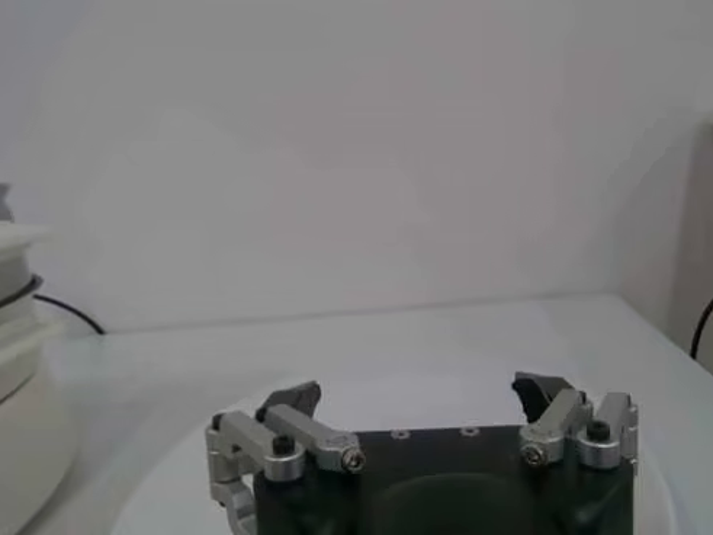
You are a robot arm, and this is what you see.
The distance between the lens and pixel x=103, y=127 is 63.4cm.
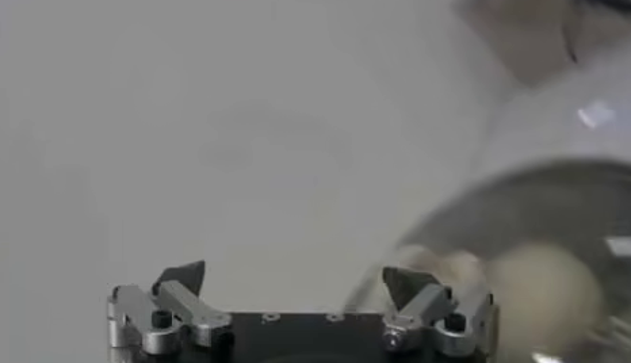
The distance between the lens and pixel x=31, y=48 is 51.4cm.
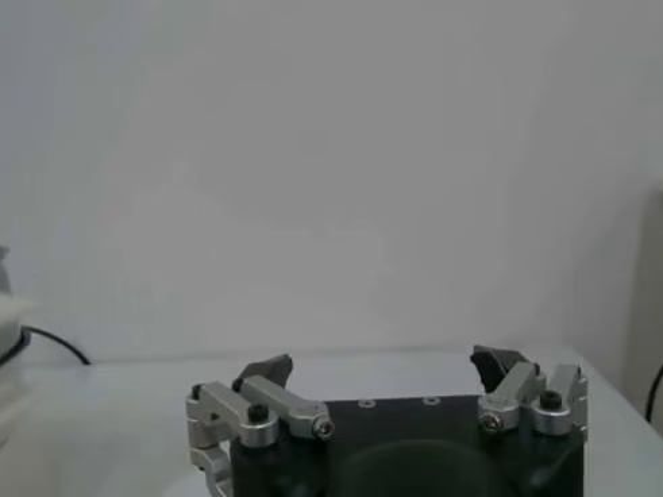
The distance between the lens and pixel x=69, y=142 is 63.8cm.
